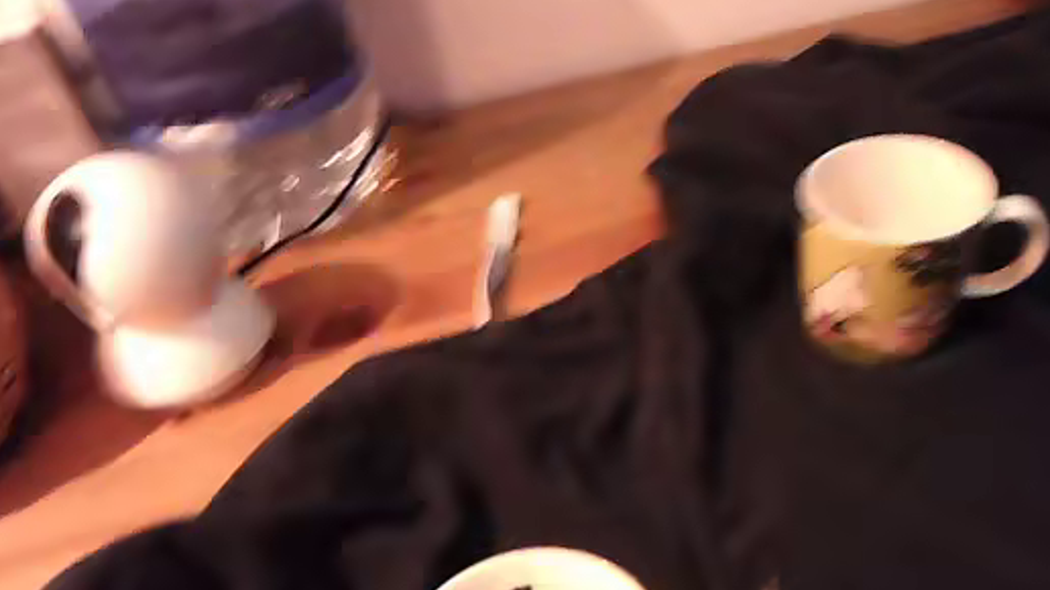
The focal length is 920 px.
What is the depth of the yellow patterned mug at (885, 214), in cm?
42.5
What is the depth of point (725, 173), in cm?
54.1
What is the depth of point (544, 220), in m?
0.557
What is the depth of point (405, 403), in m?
0.444
